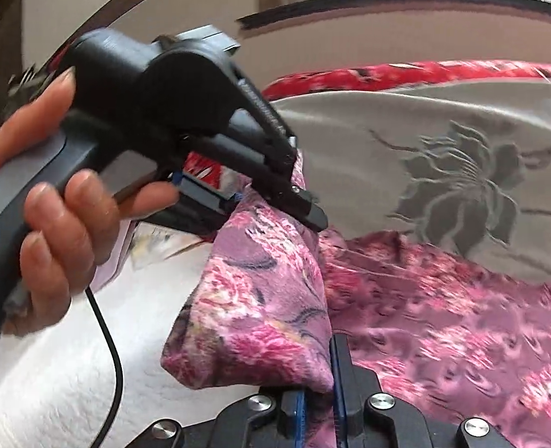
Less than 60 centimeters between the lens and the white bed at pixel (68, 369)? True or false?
true

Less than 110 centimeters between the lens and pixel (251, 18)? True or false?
true

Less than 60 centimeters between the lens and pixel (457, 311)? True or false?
true

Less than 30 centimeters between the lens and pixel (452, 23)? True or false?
false

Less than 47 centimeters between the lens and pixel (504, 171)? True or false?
true

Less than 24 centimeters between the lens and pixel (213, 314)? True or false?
true

